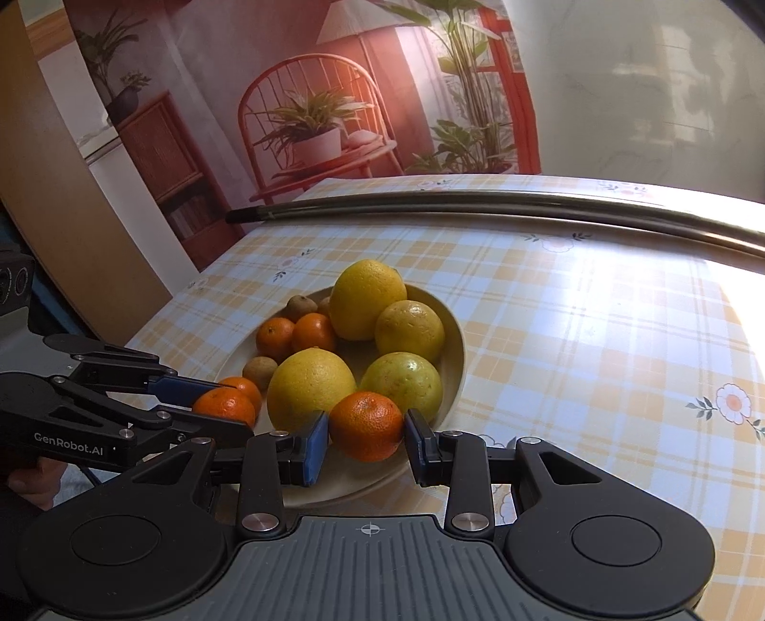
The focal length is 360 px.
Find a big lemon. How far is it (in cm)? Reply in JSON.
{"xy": [410, 326], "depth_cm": 22.4}
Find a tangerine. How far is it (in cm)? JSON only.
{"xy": [365, 423], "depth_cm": 13.9}
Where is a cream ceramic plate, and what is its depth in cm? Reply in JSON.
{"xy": [344, 477], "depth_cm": 18.2}
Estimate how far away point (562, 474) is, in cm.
7.3
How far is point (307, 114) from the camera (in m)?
0.854
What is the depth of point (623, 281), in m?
0.236
